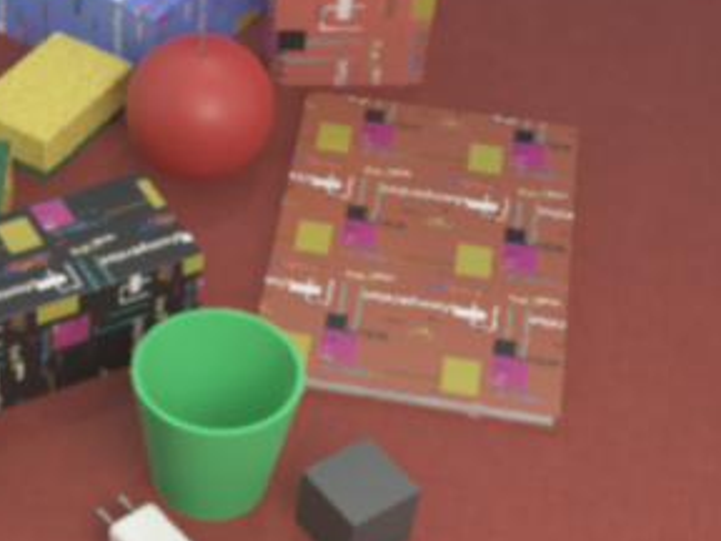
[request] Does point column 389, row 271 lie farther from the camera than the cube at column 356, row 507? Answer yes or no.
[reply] yes
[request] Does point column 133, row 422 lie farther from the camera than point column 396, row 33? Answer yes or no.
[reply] no
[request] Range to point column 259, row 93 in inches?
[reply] 38.2
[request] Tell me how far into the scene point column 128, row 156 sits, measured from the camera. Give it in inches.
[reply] 39.9
